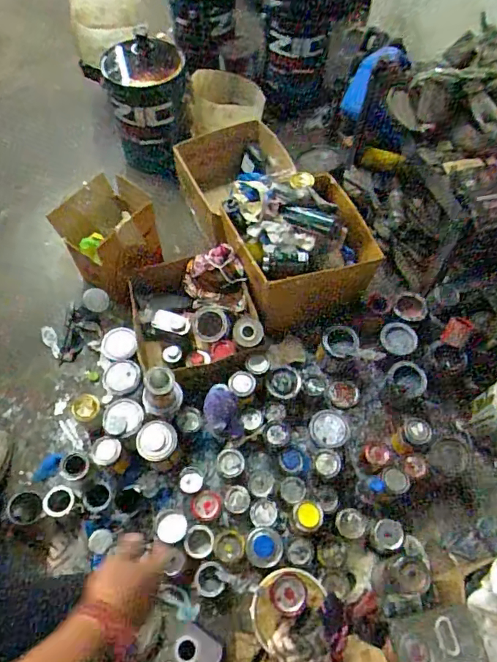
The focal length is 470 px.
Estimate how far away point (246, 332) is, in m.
1.329
